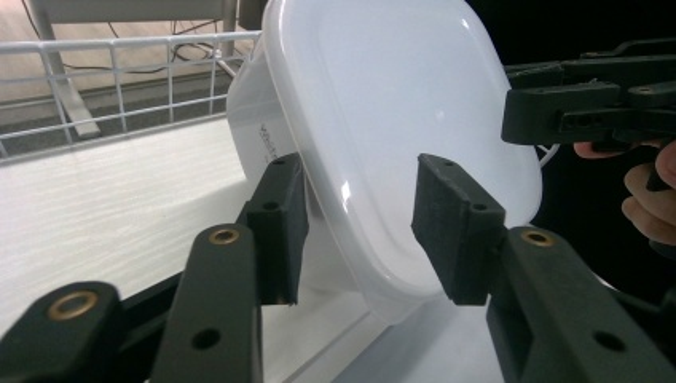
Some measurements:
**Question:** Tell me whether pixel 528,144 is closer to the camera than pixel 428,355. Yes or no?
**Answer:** yes

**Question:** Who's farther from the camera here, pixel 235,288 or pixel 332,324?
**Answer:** Of pixel 235,288 and pixel 332,324, the one farther from the camera is pixel 332,324.

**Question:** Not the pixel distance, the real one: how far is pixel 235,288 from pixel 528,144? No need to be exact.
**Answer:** In the real scene, pixel 235,288 and pixel 528,144 are separated by 13cm, point to point.

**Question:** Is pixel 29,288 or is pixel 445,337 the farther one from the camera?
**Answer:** Checking pixel 29,288 against pixel 445,337, the farther from the camera turns out to be pixel 445,337.

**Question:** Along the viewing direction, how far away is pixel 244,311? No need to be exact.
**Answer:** In camera coordinates, pixel 244,311 has a depth of 6cm.

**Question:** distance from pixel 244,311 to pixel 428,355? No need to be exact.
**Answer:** The estimated distance from pixel 428,355 to pixel 244,311 is 36cm.

